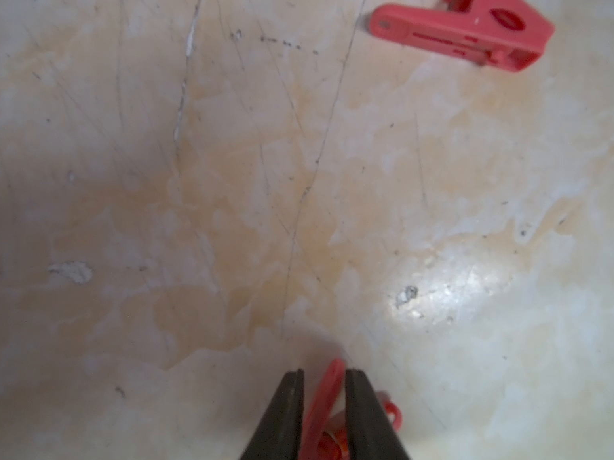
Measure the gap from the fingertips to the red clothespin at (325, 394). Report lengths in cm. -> roughly 0.7 centimetres
